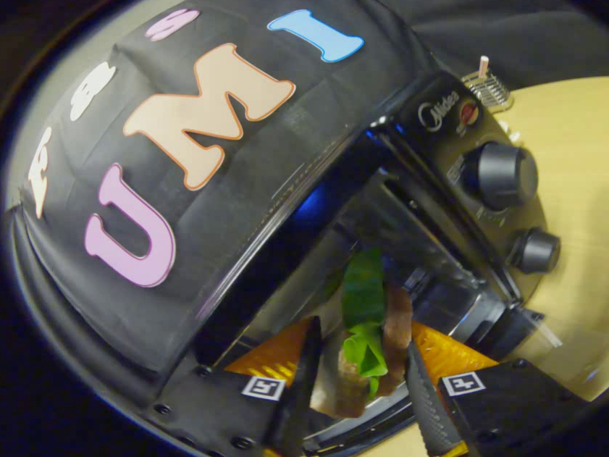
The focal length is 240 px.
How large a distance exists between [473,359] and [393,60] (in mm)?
776

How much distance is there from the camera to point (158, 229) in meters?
0.503

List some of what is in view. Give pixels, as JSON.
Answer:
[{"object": "toaster oven", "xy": [397, 194]}, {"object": "food", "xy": [368, 339]}, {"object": "small wire rack", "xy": [486, 89]}, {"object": "pale wooden table", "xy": [600, 172]}]

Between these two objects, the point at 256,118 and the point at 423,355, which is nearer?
the point at 423,355

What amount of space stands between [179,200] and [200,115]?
0.740 feet

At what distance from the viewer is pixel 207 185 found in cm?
50.0

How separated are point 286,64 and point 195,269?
616mm

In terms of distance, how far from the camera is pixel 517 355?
0.305 feet

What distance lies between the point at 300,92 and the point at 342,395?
2.008 feet

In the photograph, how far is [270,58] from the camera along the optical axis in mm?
453

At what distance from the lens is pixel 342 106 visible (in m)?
0.503

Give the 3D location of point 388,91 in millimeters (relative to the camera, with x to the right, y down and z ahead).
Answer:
(200, -425, 507)

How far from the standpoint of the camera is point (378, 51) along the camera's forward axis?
477 mm

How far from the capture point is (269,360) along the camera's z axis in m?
0.088

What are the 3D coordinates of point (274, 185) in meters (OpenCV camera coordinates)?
(-0.069, -0.110, 0.522)

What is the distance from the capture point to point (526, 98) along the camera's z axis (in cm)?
26.4

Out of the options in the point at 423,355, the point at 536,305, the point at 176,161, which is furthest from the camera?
the point at 176,161

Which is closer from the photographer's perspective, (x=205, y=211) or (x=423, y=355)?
(x=423, y=355)
